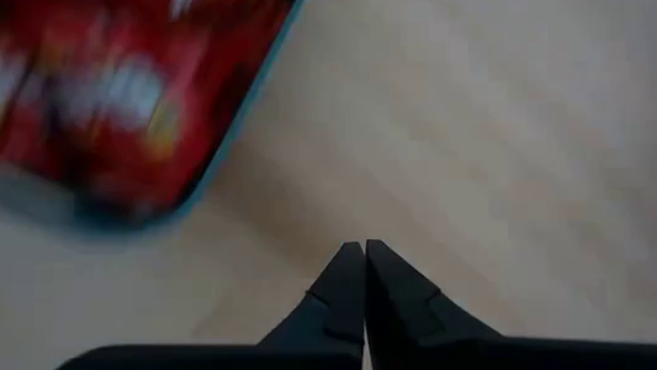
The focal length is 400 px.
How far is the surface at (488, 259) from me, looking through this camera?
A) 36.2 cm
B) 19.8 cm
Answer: B) 19.8 cm
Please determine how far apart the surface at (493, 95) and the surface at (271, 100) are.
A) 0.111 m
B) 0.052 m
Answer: A) 0.111 m
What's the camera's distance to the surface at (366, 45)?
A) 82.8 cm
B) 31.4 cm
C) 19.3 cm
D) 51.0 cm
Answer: C) 19.3 cm
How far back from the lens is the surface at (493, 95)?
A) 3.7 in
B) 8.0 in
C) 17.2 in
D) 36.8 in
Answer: B) 8.0 in
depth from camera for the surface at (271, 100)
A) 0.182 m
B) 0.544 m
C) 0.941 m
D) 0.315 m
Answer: A) 0.182 m
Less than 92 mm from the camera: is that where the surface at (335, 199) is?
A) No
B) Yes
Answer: A) No
